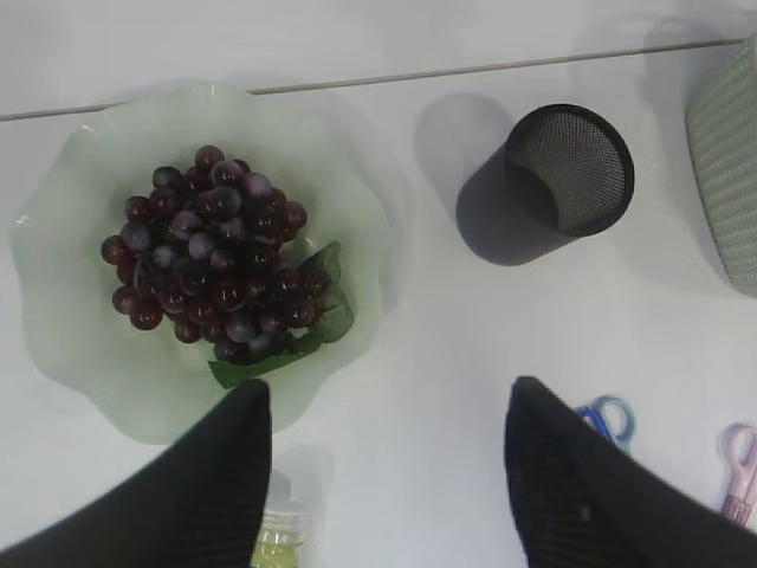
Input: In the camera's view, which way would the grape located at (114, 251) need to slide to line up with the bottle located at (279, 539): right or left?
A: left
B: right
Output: B: right
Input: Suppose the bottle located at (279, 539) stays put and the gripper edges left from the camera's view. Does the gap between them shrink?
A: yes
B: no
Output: A: yes
